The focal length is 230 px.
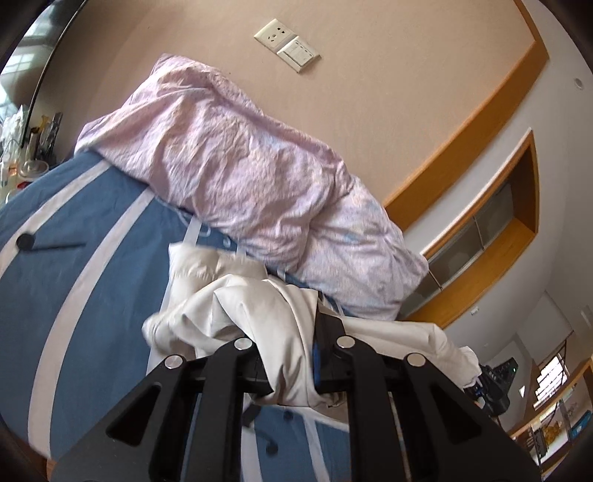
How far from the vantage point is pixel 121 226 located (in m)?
0.302

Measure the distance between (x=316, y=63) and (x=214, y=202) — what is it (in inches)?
18.33

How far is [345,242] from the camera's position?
67.3cm

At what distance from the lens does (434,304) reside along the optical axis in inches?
62.04

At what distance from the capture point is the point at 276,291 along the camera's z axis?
9.4 centimetres

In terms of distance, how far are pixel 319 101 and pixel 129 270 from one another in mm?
602

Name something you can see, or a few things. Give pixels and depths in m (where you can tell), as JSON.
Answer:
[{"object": "cluttered nightstand", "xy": [26, 148]}, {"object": "cream puffer jacket", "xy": [237, 297], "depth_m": 0.087}, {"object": "crumpled pink duvet", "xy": [237, 174], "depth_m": 0.467}]

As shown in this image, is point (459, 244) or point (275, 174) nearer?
point (275, 174)

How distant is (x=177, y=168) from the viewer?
400mm

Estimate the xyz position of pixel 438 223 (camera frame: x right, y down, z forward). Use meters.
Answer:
(0.612, -0.075, 0.840)

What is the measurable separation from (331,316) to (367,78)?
68.6 cm

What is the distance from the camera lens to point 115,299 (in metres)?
0.223

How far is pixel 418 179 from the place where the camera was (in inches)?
27.67

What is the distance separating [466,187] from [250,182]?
0.873 m

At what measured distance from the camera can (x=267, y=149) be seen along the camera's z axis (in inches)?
19.26

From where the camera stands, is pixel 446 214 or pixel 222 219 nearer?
pixel 222 219

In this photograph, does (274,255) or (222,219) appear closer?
(222,219)

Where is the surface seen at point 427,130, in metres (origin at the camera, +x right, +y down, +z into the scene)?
(0.448, -0.377, 0.618)
